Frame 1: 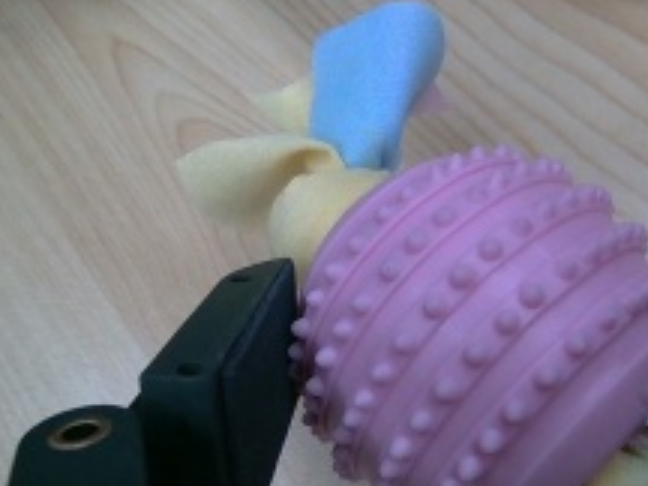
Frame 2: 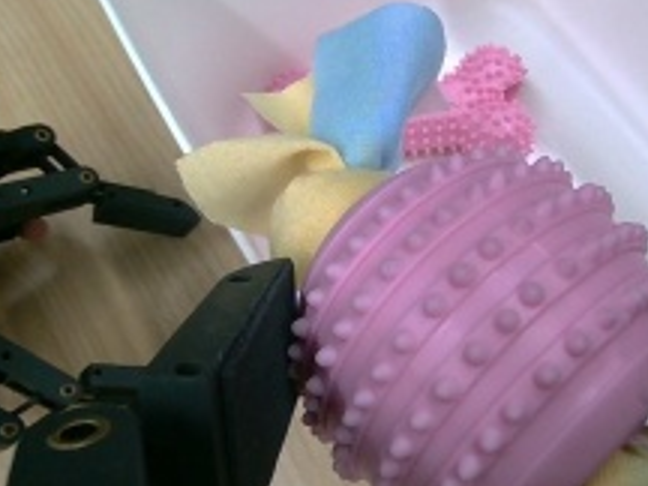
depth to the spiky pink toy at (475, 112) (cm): 27.5
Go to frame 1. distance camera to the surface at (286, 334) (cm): 9.7
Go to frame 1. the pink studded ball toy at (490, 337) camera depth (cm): 7.6
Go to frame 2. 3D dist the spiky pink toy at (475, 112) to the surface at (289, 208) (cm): 18.1
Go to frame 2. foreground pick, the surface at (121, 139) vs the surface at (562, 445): surface at (562, 445)
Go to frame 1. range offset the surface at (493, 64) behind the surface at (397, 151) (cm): 6.1
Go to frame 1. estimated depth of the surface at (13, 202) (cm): 20.7
